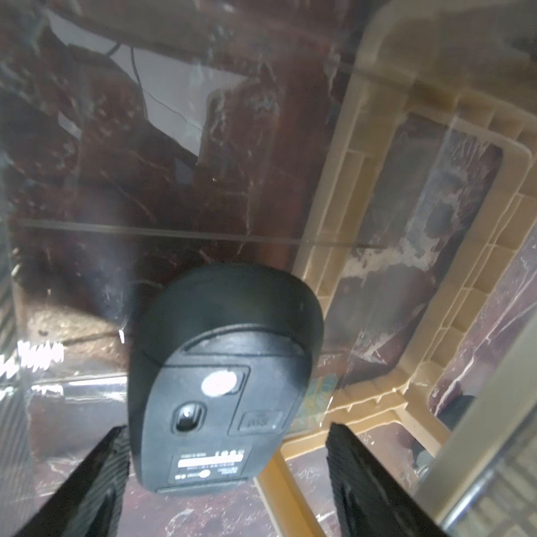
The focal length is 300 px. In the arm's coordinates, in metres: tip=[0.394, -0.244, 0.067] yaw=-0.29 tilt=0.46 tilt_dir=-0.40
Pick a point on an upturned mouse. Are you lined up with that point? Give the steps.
Upturned mouse: at (223, 372)
Spot straight below the gripper: (223, 428)
Gap right in the image ≈ 0.000 m
Gap up in the image ≈ 0.023 m
Image right, in the arm's axes = (cos(yaw), sin(yaw)) = (cos(-0.29), sin(-0.29)) = (0.958, -0.286)
Image up, in the arm's axes = (-sin(yaw), cos(yaw)) = (0.286, 0.958)
Move = gap right * image right + gap up * image up = 0.000 * (0.958, -0.286) + 0.023 * (0.286, 0.958) = (0.007, 0.022) m
New position = tip + move = (0.394, -0.244) + (0.007, 0.022) = (0.401, -0.222) m
Distance to move = sqrt(0.007^2 + 0.022^2) = 0.023 m
Lined up (within 0.02 m)? 0.023 >= 0.02, so no
